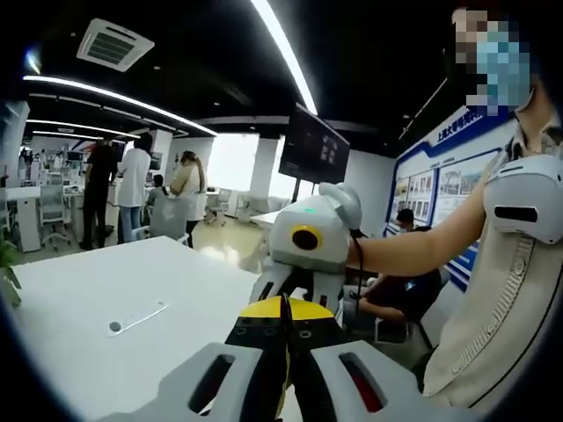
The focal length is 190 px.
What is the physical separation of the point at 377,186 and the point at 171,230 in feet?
14.972

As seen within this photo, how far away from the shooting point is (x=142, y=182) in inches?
69.01

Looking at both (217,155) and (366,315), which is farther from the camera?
(217,155)

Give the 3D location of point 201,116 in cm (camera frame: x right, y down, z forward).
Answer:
(-233.6, -263.3, 431.8)

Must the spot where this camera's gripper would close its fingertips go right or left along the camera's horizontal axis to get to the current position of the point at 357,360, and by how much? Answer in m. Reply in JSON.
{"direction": "right", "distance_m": 0.026}

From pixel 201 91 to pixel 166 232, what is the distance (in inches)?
114.94

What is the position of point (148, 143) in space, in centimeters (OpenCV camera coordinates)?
(-172.0, -84.9, 176.3)

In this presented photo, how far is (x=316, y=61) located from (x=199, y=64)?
1.738 m

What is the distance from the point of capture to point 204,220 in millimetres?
4496

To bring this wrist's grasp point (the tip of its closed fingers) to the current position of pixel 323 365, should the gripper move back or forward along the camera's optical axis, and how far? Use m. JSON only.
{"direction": "back", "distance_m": 0.082}

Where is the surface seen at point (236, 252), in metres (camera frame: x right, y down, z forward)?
(-0.867, 0.736, 3.172)

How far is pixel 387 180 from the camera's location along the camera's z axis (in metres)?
4.309

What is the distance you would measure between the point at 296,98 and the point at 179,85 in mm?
2291

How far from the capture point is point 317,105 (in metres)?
2.812

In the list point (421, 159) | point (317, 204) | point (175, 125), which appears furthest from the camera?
point (175, 125)

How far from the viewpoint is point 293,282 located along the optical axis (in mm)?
189

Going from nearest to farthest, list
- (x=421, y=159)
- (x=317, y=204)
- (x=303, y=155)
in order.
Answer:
(x=317, y=204) < (x=303, y=155) < (x=421, y=159)

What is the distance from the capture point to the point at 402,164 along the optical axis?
11.704ft

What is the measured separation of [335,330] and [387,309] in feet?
3.478

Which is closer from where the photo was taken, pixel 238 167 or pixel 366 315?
pixel 366 315

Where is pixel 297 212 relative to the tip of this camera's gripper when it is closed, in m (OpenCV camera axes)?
(0.013, -0.050, 0.036)

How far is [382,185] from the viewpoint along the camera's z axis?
434.2cm

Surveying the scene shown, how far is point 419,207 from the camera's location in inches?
93.11

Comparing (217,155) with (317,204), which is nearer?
(317,204)

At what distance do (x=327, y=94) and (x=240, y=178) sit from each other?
11.333ft

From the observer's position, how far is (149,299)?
0.483 metres

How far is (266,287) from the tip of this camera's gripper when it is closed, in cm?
5.5
